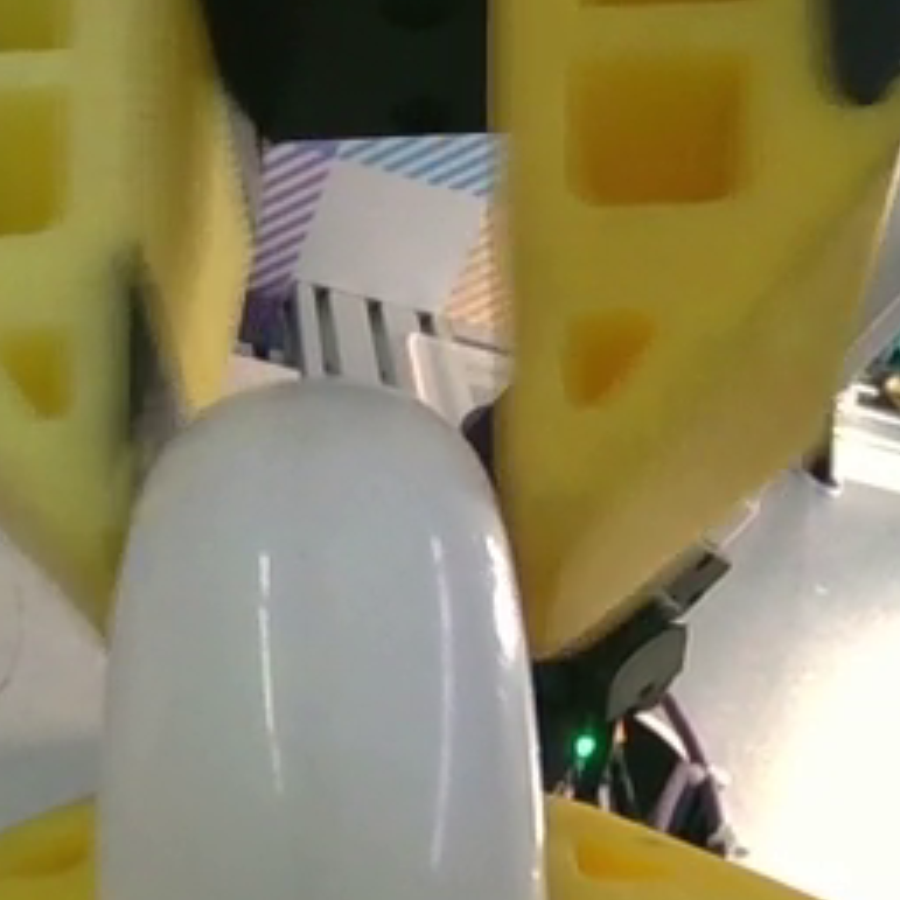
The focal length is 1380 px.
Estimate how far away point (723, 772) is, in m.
0.535
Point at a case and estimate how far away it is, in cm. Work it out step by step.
Position in the image: (323, 782)
Edge pixels: (103, 787), (537, 787)
Size in pixels = 537 − 103 = 434 px
Real size ≈ 1.9 cm
Depth = focal length × real size ÷ size in pixels = 1380 × 1.9 ÷ 434 = 6.0 cm
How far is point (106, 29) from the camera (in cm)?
8.9
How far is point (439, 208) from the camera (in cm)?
72.9
